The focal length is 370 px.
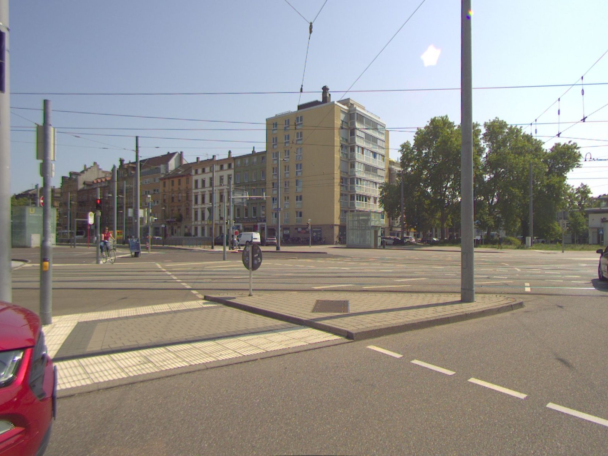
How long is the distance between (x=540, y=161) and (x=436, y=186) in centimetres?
2184

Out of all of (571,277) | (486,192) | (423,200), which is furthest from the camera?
(423,200)

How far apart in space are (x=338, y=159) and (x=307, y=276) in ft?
174

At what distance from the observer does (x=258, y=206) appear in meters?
72.3

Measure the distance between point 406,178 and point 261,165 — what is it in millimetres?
27441

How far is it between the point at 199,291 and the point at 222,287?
74 cm

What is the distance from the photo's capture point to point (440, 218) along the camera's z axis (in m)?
60.8

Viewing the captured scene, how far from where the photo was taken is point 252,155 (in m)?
73.9

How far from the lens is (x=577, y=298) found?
26.6 ft

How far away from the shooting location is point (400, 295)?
7.70m

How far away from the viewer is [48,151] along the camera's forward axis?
21.1 ft

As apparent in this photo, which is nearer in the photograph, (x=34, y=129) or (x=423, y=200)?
(x=34, y=129)

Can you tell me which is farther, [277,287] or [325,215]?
[325,215]

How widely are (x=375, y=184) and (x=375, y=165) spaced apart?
353cm

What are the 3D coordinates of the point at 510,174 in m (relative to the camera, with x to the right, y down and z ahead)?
(30.83, -7.70, 55.19)

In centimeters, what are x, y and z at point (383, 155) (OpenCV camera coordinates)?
(1619, -1418, 7627)

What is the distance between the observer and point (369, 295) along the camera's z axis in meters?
7.69

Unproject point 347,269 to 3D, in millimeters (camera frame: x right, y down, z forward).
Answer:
(1689, 1560, 14529)

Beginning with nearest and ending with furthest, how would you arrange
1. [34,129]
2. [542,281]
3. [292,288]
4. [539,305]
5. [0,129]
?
[0,129], [34,129], [539,305], [292,288], [542,281]

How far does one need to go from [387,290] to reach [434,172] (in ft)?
173

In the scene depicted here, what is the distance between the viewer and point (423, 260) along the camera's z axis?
1955 cm

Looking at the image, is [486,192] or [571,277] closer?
[571,277]

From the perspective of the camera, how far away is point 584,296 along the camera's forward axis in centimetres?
833
